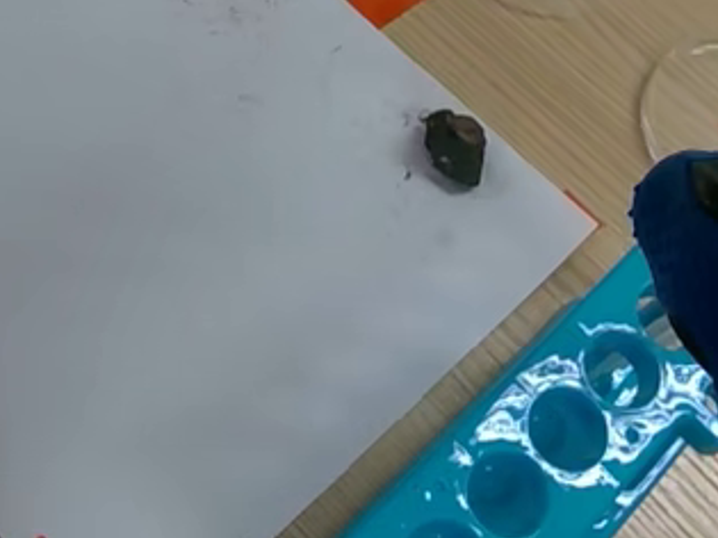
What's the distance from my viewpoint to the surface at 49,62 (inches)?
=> 12.5 inches, roughly.
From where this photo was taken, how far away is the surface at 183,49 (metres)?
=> It's 0.329 metres away.
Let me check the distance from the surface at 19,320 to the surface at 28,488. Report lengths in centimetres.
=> It comes to 5.1 centimetres.
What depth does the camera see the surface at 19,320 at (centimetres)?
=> Roughly 28.1 centimetres.
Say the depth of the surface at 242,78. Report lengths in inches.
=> 12.9 inches or so.
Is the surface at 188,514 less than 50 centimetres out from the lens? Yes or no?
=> yes
